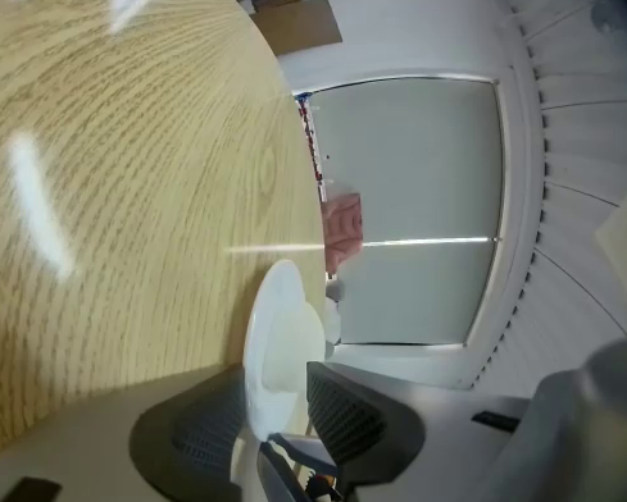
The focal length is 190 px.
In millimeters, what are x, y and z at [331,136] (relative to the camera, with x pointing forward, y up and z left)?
(1847, 1153, -205)

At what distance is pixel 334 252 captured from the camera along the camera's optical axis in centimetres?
190.3

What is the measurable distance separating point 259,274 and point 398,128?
2.198 metres

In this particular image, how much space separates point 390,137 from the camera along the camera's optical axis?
1781 millimetres

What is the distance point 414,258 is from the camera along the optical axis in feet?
7.183

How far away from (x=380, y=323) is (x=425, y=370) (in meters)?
1.221

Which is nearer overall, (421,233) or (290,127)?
(290,127)

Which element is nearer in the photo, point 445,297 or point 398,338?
point 445,297

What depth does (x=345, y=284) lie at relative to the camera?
246.5 cm

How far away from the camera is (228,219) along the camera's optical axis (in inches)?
4.18

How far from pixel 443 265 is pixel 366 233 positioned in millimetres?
1019

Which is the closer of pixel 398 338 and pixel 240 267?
pixel 240 267

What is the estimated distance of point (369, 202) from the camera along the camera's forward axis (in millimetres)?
2048

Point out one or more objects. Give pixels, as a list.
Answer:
- large pale window (408,211)
- white wall (426,19)

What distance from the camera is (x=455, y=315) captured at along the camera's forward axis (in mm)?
2350

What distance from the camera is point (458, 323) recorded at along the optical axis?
2381 mm

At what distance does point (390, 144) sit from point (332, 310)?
191.8 cm

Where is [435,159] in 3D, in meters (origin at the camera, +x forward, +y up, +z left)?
(1.781, 0.929, -1.240)
